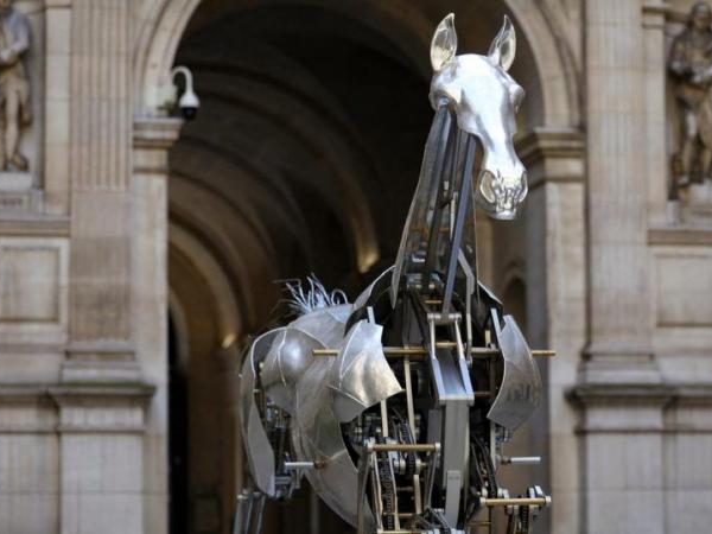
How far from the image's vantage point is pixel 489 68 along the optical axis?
16.3m

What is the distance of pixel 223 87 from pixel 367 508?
78.0 feet

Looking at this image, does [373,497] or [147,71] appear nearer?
[373,497]

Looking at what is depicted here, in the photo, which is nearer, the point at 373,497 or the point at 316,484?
the point at 373,497

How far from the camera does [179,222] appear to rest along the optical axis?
51.4 m

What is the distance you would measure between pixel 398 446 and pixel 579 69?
13.4m

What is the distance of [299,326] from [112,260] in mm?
6516

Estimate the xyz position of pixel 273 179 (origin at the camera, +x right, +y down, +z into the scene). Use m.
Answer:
(-1.68, -1.77, 44.47)

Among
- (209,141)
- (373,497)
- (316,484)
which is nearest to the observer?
(373,497)

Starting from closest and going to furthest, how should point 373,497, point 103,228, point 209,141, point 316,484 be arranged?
point 373,497
point 316,484
point 103,228
point 209,141

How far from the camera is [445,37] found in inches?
655

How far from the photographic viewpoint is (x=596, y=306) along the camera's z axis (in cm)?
2876

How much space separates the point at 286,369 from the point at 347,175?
723 inches

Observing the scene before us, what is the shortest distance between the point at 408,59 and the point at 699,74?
5.54 m

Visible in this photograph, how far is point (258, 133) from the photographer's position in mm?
42628

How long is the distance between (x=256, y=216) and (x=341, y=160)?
25.5ft

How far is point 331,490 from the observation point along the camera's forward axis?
19407 mm

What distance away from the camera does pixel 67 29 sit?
27.9m

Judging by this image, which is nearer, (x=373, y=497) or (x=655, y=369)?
(x=373, y=497)

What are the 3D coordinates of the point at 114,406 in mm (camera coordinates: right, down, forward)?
(-2988, 1726, 27083)

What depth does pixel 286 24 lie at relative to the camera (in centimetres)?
3575

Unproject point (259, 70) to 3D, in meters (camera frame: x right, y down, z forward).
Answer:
(-1.73, -3.50, 39.03)

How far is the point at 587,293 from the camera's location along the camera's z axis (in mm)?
28901
